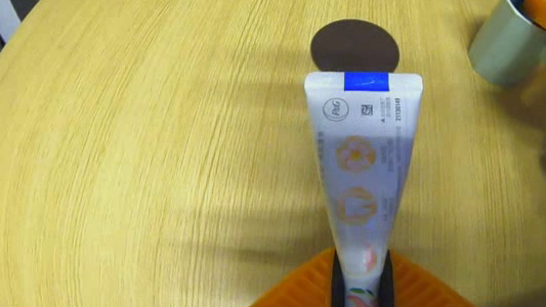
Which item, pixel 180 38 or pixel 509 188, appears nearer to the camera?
pixel 509 188

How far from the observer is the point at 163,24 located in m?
0.322

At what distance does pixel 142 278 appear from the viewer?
0.749 feet

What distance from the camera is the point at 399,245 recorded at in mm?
224

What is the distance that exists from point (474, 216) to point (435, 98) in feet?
0.416

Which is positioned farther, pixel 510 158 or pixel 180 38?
pixel 180 38

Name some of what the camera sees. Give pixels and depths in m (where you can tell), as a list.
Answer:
- pale green cup (511, 45): 0.214 m
- white printed toothpaste tube (362, 149)
- dark round coaster (353, 45): 0.283 m

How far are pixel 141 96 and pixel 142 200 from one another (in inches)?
4.23

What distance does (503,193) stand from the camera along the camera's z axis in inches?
8.98

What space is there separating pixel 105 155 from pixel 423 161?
27.6cm

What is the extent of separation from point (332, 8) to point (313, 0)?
0.026 metres

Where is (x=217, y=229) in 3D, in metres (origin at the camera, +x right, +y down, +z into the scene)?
(-0.044, 0.065, 0.240)

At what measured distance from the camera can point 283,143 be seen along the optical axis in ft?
0.857

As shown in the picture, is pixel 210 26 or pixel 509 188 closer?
pixel 509 188

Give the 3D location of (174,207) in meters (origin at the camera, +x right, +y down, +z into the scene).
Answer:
(-0.079, 0.048, 0.248)

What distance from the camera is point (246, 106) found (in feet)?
0.907

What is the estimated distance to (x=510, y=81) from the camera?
24.9 centimetres

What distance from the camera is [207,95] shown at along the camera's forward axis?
0.930ft
